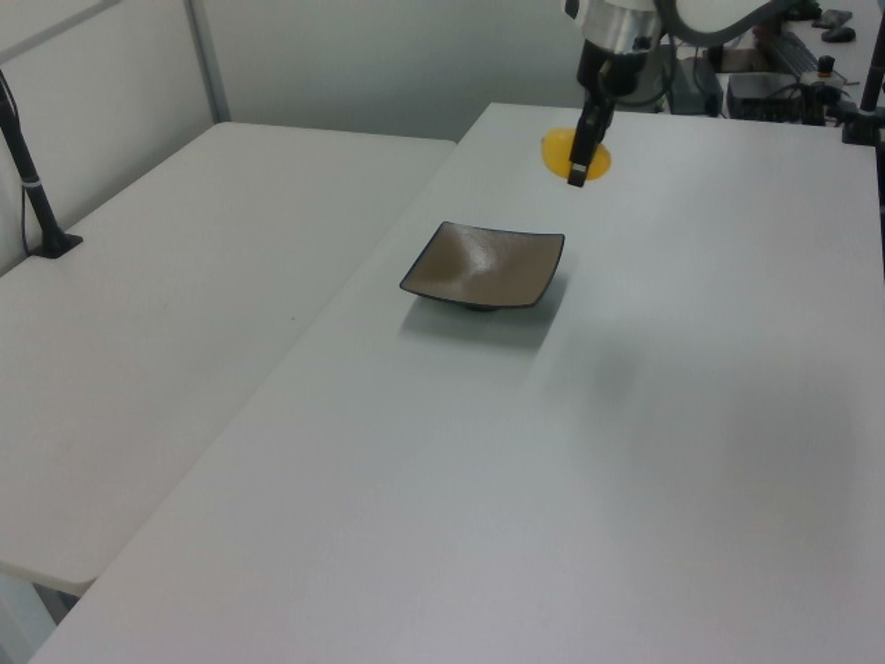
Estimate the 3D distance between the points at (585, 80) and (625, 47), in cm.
6.5
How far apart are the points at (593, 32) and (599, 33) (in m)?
0.009
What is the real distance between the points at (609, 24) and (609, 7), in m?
0.018
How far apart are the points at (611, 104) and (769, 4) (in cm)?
26.1
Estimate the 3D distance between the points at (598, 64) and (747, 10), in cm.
20.1
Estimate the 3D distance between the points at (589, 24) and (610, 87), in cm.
7.6
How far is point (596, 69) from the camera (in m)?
0.976
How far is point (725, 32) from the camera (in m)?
0.823
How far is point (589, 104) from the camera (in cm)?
100.1
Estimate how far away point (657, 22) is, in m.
0.938
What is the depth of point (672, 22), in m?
0.840
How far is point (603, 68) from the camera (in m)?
0.972
